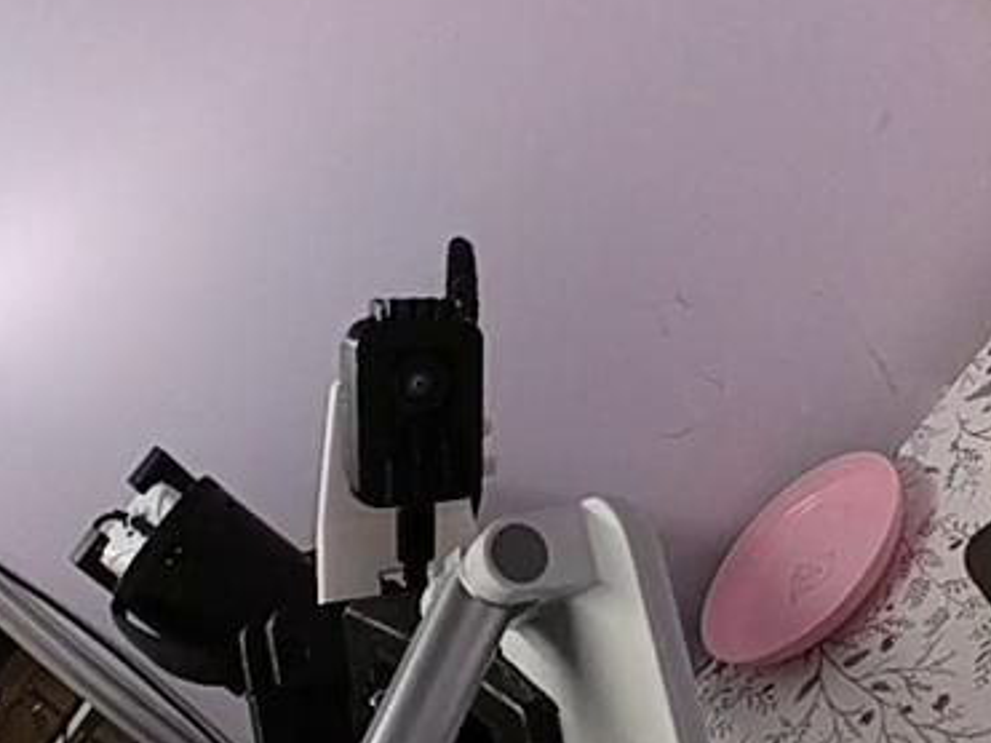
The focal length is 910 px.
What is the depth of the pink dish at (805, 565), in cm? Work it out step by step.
Physical size ≈ 19.3 cm
Edges: (714, 656), (895, 474)
Size in the image = √((895 − 714)² + (656 − 474)²) = 257 px
Depth = focal length × physical size / size in the image = 910 × 19.3 / 257 = 68.3 cm
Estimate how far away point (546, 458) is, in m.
0.752
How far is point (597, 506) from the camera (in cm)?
13.7
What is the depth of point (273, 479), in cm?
72.0
